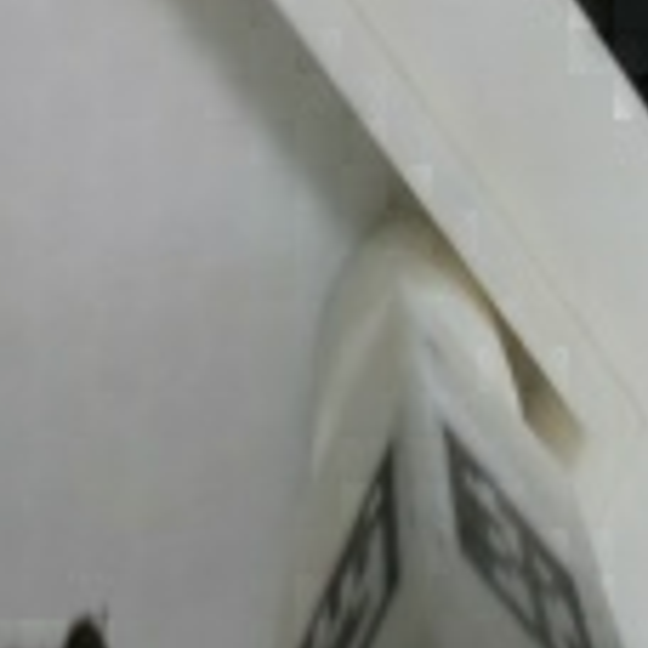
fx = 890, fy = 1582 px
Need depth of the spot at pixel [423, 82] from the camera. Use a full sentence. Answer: The distance between the lens and the spot at pixel [423, 82] is 13.1 centimetres.
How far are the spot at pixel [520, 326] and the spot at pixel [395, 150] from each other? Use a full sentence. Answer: The vector from the spot at pixel [520, 326] to the spot at pixel [395, 150] has a length of 2.5 centimetres.
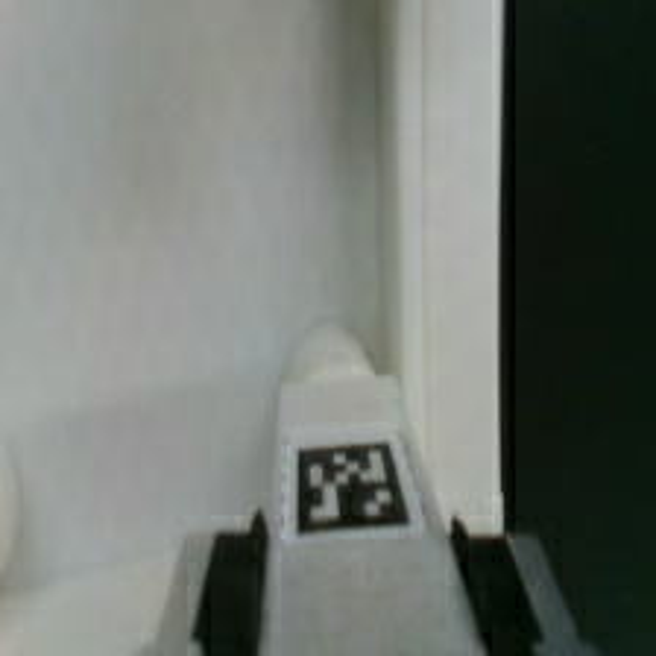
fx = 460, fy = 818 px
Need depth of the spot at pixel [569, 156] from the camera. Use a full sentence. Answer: The distance between the lens and the spot at pixel [569, 156] is 15.2 centimetres.
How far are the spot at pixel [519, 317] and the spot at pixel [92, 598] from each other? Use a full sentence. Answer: The vector from the spot at pixel [519, 317] to the spot at pixel [92, 598] has a length of 14.5 centimetres.
